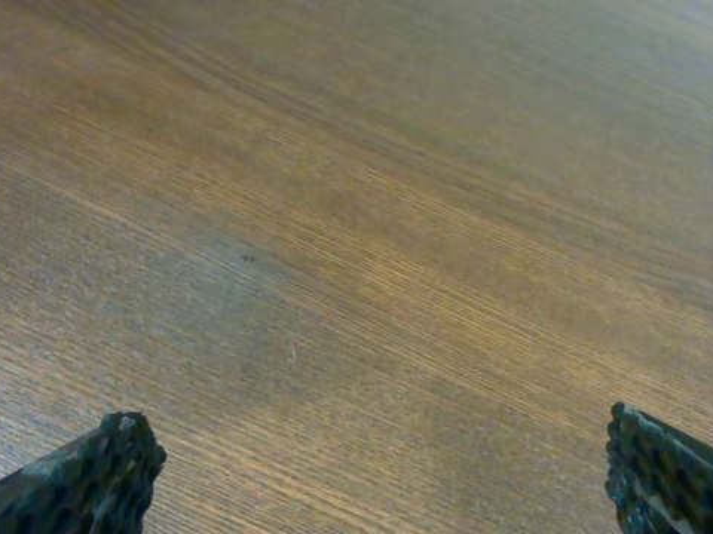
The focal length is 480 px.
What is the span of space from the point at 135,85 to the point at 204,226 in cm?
10.6

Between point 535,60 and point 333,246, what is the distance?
225 millimetres

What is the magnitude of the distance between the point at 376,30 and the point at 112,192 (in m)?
0.207

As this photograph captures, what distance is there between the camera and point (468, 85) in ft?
1.040

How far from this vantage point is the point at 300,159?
0.869 ft

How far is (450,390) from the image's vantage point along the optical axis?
8.17 inches

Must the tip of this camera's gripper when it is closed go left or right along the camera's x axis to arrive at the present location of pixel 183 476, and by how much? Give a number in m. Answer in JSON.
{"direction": "left", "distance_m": 0.068}

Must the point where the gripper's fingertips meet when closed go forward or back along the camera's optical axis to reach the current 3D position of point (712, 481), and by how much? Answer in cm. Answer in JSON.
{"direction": "back", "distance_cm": 3.1}

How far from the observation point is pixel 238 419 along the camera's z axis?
19.1cm

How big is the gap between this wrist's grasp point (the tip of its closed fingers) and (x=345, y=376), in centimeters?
11.2

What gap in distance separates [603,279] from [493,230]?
0.064 metres

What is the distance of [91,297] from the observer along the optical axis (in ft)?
0.689

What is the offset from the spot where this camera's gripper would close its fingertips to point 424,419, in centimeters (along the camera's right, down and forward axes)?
(2.3, 3.0, 10.5)

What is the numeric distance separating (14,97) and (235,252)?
150 millimetres

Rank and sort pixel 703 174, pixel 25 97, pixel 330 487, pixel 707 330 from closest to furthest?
pixel 330 487, pixel 707 330, pixel 25 97, pixel 703 174

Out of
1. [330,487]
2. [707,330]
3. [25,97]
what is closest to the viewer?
[330,487]

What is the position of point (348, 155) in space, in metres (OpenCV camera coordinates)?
(-0.004, -0.063, 0.271)

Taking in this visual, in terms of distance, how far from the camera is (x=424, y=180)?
0.268m

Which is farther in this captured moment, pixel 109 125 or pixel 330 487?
pixel 109 125

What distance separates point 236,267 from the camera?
0.741 ft

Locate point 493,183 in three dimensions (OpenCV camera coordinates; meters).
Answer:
(0.080, -0.049, 0.275)

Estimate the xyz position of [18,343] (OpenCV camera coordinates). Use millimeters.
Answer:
(-132, 30, 197)

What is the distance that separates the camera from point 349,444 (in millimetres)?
192

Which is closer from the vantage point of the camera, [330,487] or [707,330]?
[330,487]

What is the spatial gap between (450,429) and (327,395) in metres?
0.053

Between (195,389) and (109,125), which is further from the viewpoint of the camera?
(109,125)

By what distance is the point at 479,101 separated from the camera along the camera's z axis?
309mm
